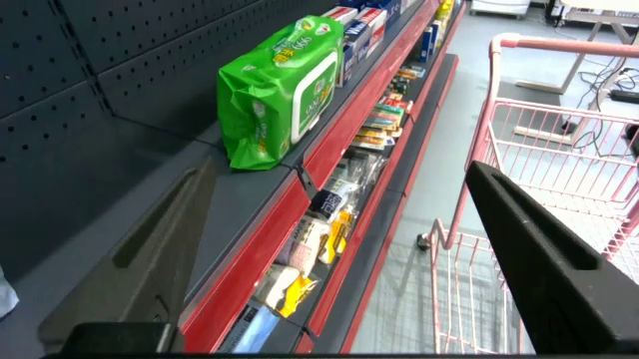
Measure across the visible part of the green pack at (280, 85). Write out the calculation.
Real span ~ 10.1 cm
Edge pixels: (256, 48), (307, 128)
Span in pixels = sqrt((307 - 256)**2 + (128 - 48)**2) = 95 px
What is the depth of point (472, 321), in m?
1.159
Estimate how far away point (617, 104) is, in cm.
226.1
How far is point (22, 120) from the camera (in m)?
0.390
